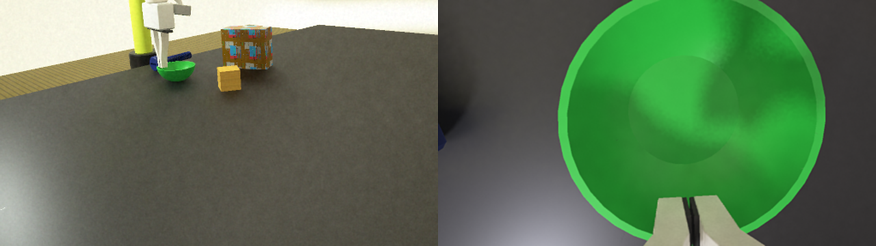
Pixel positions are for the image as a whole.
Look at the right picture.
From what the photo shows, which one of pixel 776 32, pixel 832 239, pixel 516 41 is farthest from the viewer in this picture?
pixel 832 239

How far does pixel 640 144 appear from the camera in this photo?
0.472ft

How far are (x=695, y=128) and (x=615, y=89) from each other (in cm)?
3.9

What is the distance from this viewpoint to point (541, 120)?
0.473ft

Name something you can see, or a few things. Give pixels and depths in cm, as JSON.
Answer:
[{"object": "bowl", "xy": [691, 110], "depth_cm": 14.1}]

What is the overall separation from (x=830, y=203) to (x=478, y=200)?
0.163 metres

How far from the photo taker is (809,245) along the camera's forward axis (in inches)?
6.38

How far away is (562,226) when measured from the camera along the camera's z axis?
15.6 centimetres

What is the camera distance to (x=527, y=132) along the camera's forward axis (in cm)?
14.5

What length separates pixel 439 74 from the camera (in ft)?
0.454

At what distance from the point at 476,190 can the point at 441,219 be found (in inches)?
0.90

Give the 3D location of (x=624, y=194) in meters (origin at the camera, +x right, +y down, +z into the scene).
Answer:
(-0.013, 0.028, 0.131)

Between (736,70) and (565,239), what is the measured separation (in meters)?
0.110

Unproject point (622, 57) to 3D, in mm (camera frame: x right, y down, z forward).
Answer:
(-13, -25, 127)

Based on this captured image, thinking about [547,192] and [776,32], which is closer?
[776,32]

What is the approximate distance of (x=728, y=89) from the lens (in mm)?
140

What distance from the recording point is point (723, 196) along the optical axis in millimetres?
137
